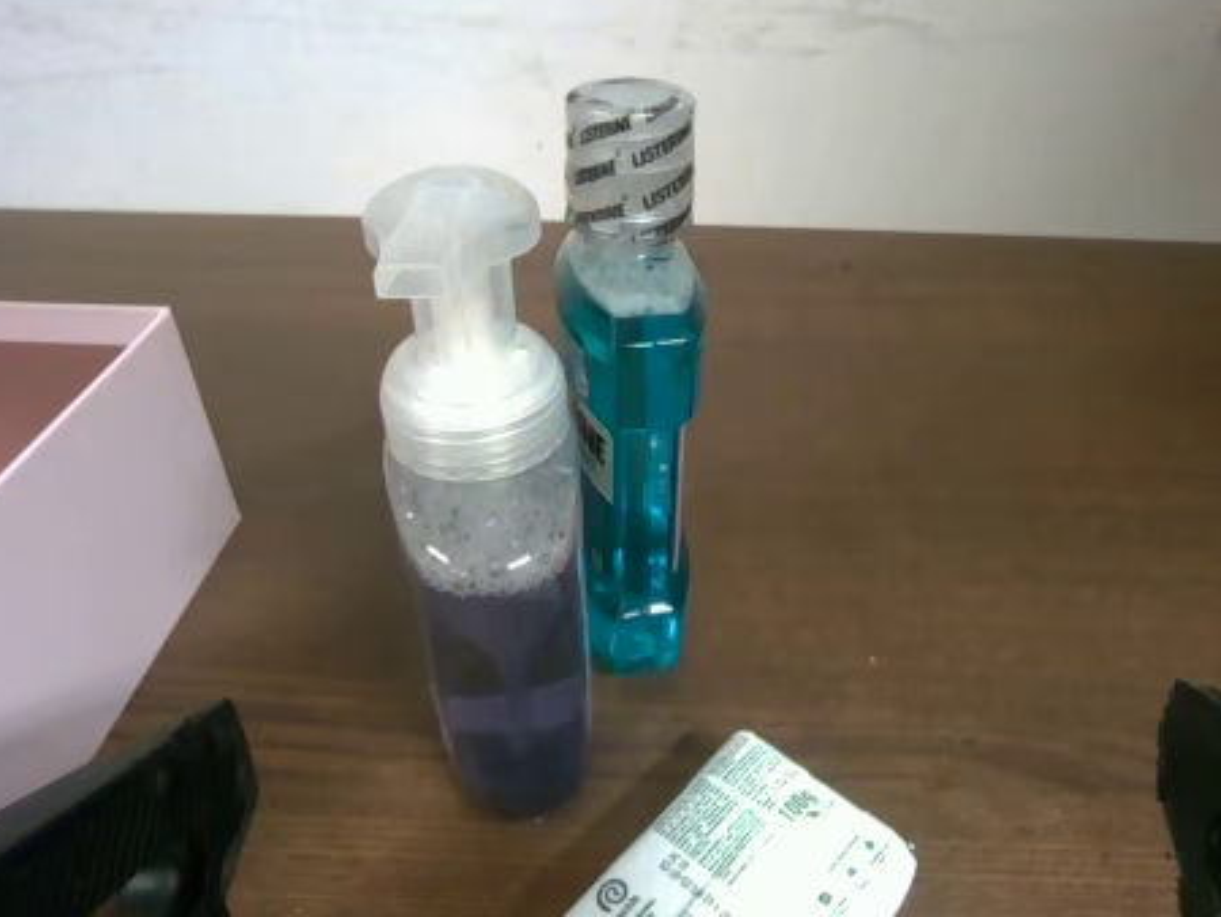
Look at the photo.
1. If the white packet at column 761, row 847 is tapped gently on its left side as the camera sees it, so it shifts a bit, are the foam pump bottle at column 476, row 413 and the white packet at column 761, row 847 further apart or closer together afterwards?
further apart
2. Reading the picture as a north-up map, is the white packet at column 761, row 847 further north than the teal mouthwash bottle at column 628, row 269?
no
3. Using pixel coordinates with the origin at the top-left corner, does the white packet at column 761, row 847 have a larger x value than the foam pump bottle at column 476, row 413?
yes
